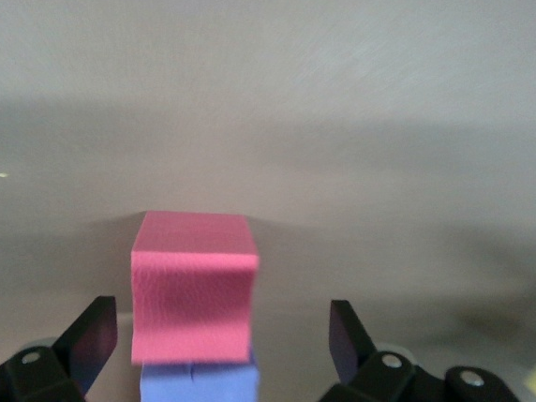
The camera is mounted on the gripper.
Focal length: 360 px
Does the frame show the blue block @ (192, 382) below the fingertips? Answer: yes
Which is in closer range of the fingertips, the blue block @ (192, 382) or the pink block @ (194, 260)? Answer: pink block
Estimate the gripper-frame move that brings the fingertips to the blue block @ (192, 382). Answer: left by 1.7 cm; down by 4.3 cm; forward by 1.8 cm
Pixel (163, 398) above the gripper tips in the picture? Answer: no
